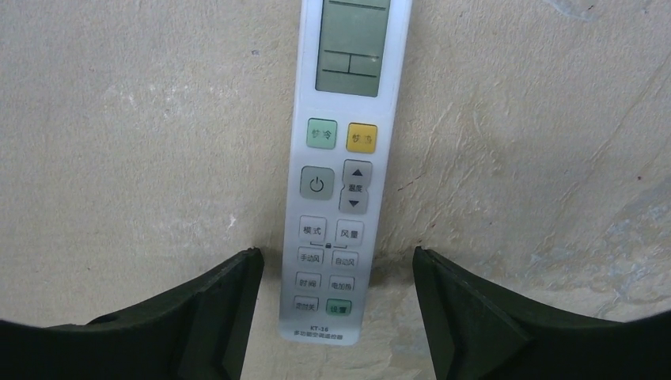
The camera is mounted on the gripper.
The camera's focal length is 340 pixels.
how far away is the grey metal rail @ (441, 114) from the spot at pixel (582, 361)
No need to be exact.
This image doesn't seem to have a grey metal rail in it.
